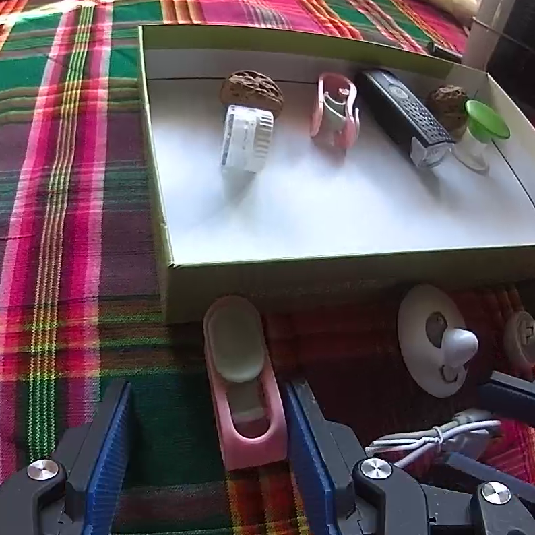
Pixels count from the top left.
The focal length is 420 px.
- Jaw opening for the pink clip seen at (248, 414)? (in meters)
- The pink clip seen at (248, 414): about 0.018 meters.
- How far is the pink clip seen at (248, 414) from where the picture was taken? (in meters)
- Around 0.113 meters.
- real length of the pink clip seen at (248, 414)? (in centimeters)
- It's 5.0 centimeters long.
